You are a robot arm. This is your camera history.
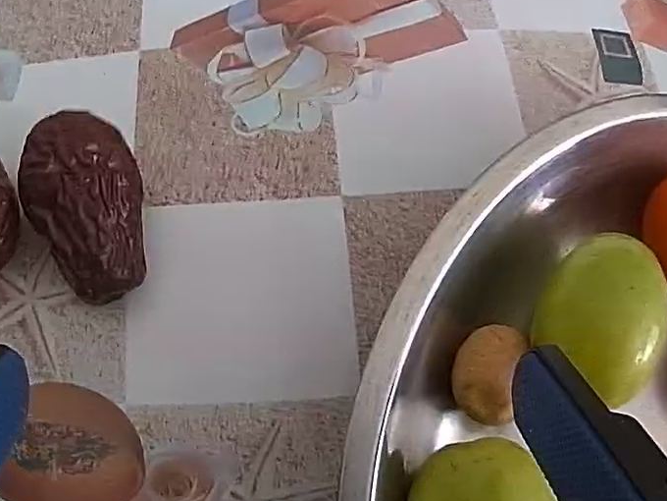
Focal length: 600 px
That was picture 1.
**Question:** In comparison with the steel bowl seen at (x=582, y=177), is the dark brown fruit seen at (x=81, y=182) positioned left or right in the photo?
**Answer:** left

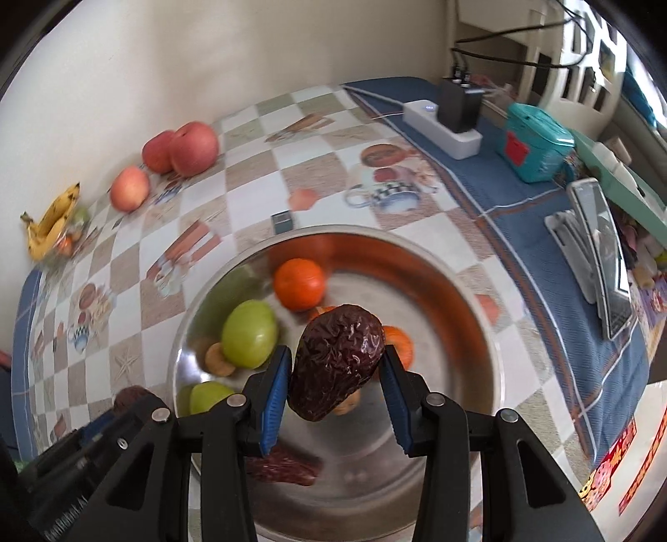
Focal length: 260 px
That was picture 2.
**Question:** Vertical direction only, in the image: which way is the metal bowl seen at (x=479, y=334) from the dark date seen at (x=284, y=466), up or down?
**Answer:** up

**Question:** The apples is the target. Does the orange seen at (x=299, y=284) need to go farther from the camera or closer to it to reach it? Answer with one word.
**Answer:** farther

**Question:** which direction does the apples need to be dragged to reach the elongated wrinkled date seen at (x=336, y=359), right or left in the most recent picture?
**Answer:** right

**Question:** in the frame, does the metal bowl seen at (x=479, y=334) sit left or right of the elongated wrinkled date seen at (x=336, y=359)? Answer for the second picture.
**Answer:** right

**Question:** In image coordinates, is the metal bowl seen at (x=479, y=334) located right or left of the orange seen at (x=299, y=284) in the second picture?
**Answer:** right

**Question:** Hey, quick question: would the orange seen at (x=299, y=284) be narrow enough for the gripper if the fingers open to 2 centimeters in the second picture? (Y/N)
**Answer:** N

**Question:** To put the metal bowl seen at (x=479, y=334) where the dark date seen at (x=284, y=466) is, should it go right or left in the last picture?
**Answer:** left

